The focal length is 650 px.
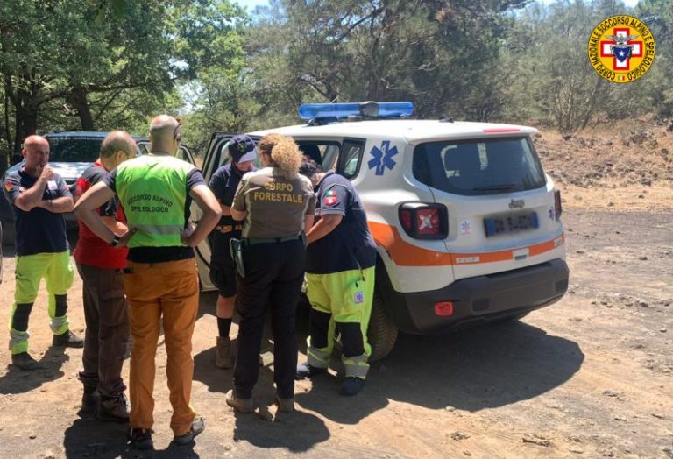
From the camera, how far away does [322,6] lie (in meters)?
27.6

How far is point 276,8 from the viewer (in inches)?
1171

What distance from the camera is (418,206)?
14.5ft

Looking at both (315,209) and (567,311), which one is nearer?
(315,209)

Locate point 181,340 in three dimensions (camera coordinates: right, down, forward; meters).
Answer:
(-0.85, 0.61, 3.56)

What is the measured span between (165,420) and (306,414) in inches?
34.3

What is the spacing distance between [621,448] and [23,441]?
11.1ft

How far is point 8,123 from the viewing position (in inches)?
680

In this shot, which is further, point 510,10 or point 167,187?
point 510,10

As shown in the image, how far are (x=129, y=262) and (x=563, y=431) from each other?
272 cm

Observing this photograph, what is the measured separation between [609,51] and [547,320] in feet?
66.3

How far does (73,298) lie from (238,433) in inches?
148

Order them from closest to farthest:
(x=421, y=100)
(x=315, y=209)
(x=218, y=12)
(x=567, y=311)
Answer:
(x=315, y=209)
(x=567, y=311)
(x=218, y=12)
(x=421, y=100)

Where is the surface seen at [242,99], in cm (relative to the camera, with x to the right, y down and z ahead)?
(-436, -602, 3011)

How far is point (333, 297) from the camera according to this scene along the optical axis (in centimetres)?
452

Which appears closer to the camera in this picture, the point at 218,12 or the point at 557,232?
the point at 557,232

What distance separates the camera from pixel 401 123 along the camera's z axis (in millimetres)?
5207

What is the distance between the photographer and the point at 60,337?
5355mm

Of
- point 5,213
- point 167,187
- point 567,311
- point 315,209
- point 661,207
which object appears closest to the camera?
point 167,187

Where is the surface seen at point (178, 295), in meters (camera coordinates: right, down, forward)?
(-0.85, 0.35, 3.48)

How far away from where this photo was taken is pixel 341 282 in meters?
4.49

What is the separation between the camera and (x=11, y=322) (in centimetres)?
489

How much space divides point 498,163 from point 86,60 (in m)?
10.2
